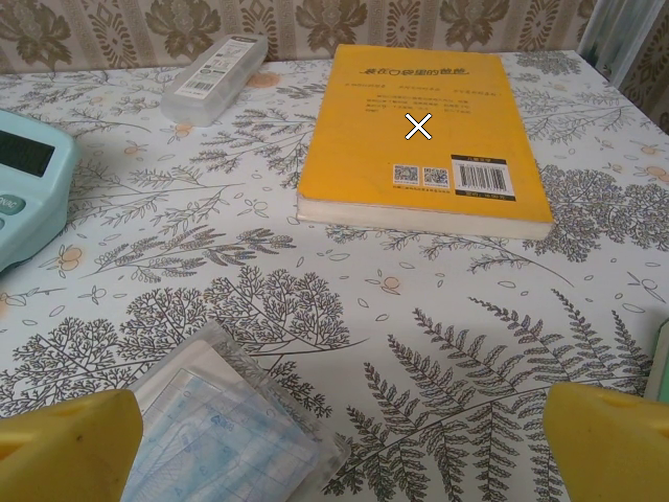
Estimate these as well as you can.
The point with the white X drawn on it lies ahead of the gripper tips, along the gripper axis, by 9 inches.
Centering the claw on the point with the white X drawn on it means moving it 2 inches right and 1 inch up.
